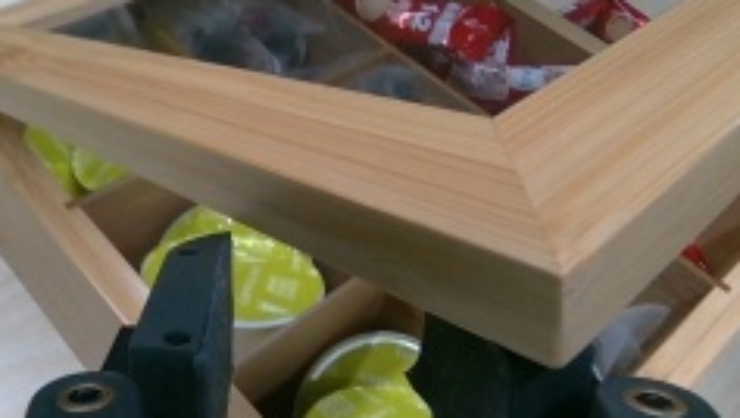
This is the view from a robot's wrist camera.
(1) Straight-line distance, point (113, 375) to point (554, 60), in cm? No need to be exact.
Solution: ~26 cm
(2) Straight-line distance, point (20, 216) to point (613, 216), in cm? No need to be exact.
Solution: ~18 cm
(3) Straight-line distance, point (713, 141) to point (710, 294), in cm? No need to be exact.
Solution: ~15 cm
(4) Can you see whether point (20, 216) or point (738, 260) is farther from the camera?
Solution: point (738, 260)
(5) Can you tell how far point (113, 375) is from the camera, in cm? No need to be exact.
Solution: ~7 cm
